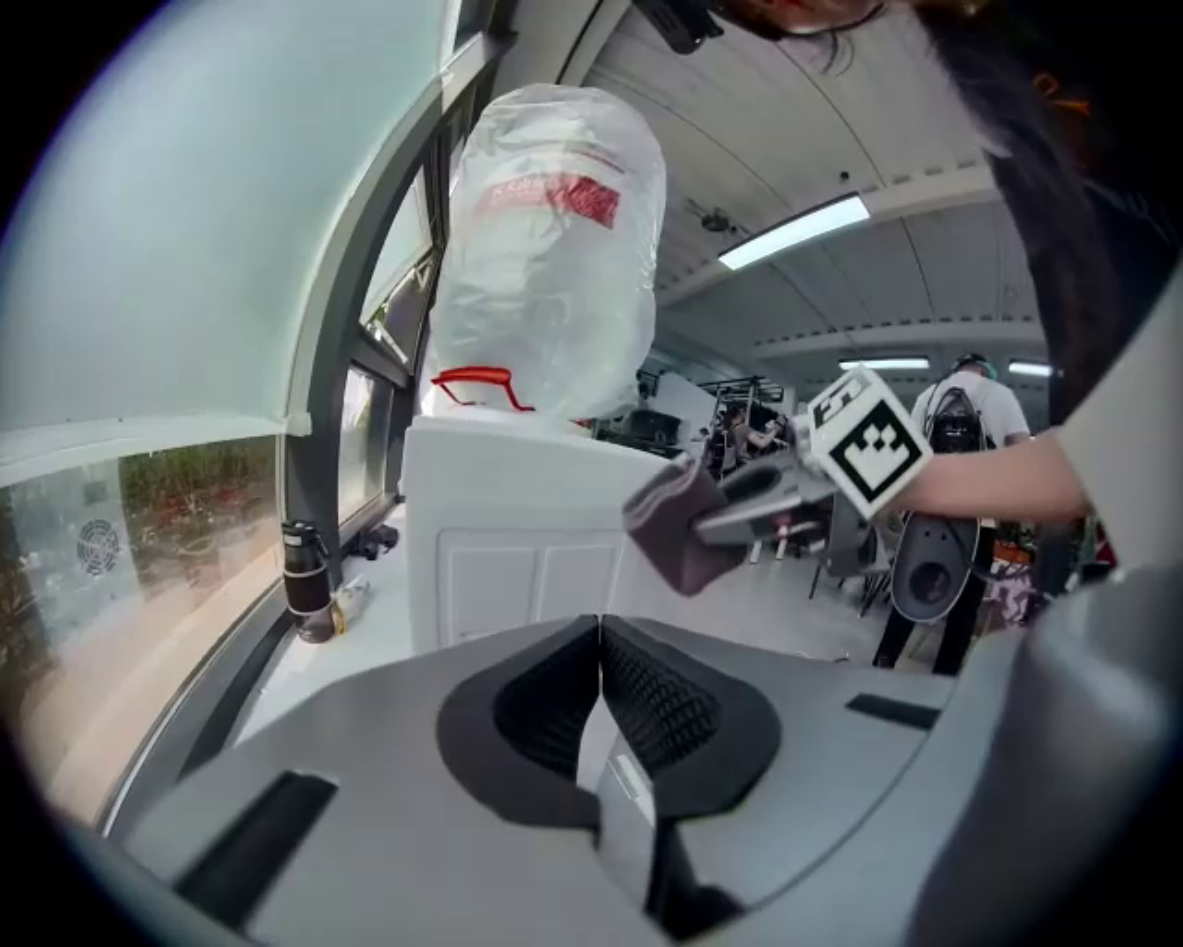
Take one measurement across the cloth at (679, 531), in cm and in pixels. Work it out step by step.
True span ≈ 8.0 cm
Opposite edges: (646, 557), (725, 498)
Apparent span = √((725 - 646)² + (557 - 498)²) = 99 px
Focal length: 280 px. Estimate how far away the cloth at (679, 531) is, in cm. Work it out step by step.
Depth = focal length · true span / apparent span = 280 · 8.0 / 99 = 22.6 cm
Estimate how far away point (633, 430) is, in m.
1.607
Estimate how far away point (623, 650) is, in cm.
8.7
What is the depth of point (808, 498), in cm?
15.9
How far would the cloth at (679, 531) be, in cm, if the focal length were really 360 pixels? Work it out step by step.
Depth = focal length · true span / apparent span = 360 · 8.0 / 99 = 29.1 cm
